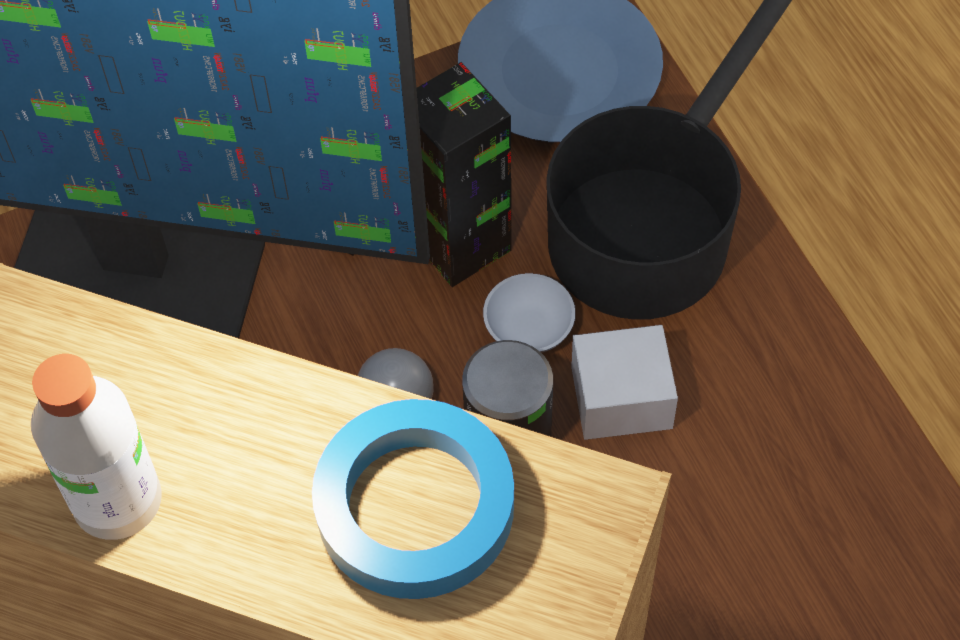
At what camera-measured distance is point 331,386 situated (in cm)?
106.4

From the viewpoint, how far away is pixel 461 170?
1.480 meters

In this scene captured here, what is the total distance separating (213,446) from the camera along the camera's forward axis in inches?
41.15

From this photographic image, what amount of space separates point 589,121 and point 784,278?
0.748 ft

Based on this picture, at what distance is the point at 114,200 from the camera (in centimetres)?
150.1

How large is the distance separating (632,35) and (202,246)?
1.541 feet

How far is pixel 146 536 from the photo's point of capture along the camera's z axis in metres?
1.017

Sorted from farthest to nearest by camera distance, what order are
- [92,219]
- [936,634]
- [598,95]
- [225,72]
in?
1. [598,95]
2. [92,219]
3. [936,634]
4. [225,72]

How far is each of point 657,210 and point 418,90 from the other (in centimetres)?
29.3

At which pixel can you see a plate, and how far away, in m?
(562, 60), 1.748 m

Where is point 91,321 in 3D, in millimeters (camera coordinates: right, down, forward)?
(-237, 1, 1090)

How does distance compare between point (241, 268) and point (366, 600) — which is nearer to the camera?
point (366, 600)

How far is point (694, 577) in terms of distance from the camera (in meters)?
1.475

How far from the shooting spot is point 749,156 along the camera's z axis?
101.03 inches

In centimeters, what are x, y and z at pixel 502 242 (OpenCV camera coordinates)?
(2.0, -7.0, 161.8)

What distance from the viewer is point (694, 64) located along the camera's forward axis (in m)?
2.653

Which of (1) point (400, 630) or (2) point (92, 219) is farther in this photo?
(2) point (92, 219)

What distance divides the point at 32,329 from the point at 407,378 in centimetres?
46.9

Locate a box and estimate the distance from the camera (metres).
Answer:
[623, 382], 1.504 metres
